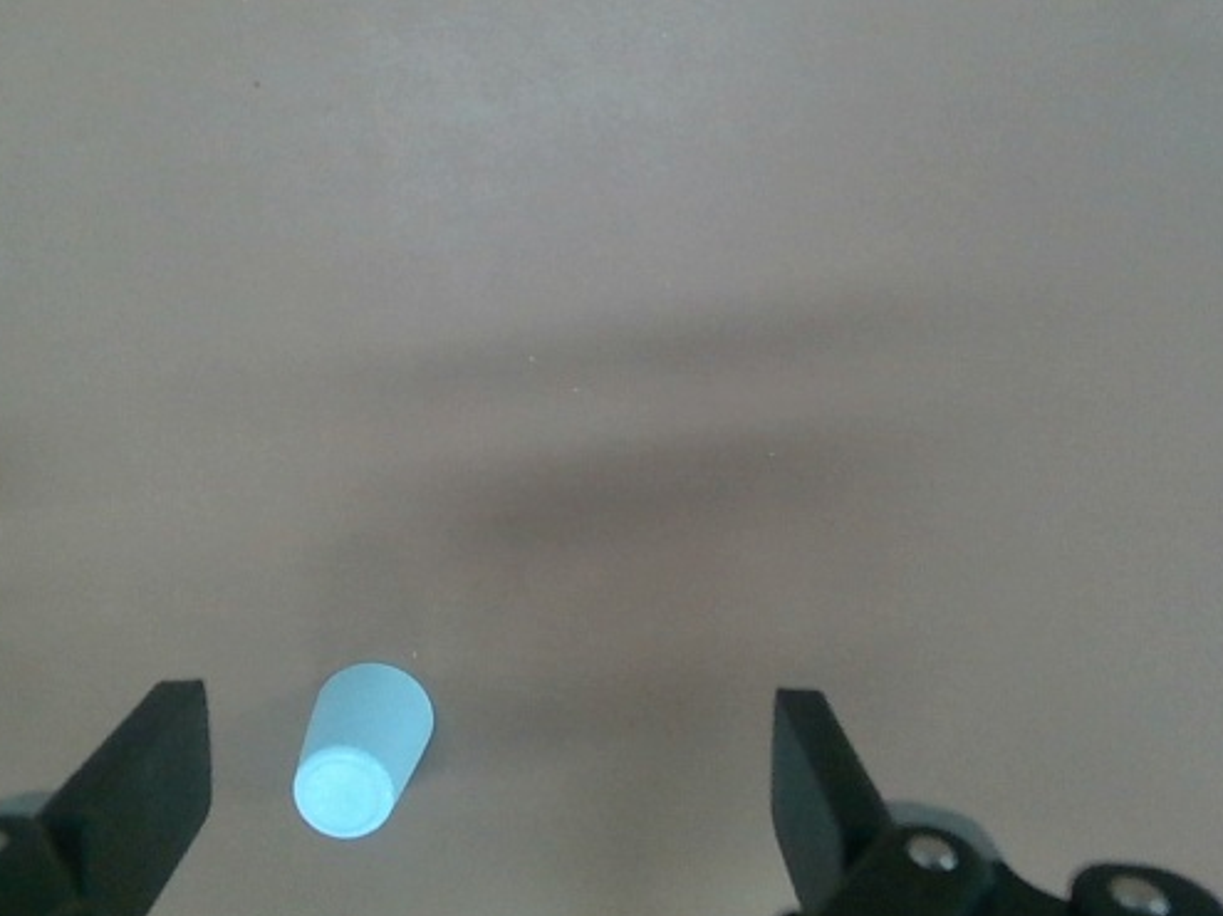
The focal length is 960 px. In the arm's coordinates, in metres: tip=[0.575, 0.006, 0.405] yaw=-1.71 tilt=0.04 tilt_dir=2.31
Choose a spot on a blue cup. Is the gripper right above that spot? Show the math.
Blue cup: pixel (372, 719)
Going straight down, the gripper lands at: (554, 359)
Error right in the image ≈ -0.108 m
Error up in the image ≈ -0.205 m
Image right, in the arm's axes = (cos(yaw), sin(yaw)) = (cos(-1.71), sin(-1.71)) = (-0.139, -0.990)
Image up, in the arm's axes = (-sin(yaw), cos(yaw)) = (0.990, -0.139)
Move = error right × image right + error up × image up = -0.108 × (-0.139, -0.990) + (-0.205) × (0.990, -0.139) = (-0.188, 0.135) m
Goal = tip + move = (0.575, 0.006) + (-0.188, 0.135) = (0.387, 0.141) m
Length of the move = √((-0.188)² + 0.135²) = 0.231 m
Lined up (within 0.02 m)? 0.231 ≥ 0.02, so no
